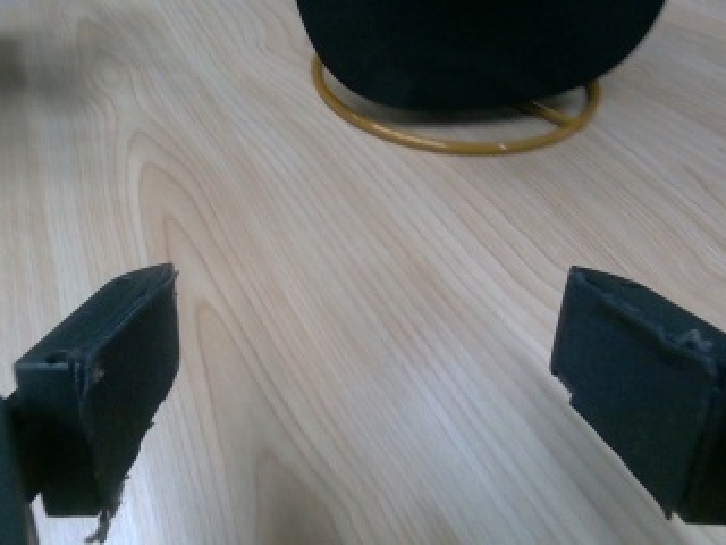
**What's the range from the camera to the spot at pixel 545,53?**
About 0.241 m from the camera.

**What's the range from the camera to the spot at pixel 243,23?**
About 0.326 m from the camera.

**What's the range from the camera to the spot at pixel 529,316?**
About 0.179 m from the camera.

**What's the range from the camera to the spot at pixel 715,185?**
About 0.238 m from the camera.

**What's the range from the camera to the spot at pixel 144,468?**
About 0.132 m from the camera.

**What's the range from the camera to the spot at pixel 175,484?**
About 0.131 m from the camera.

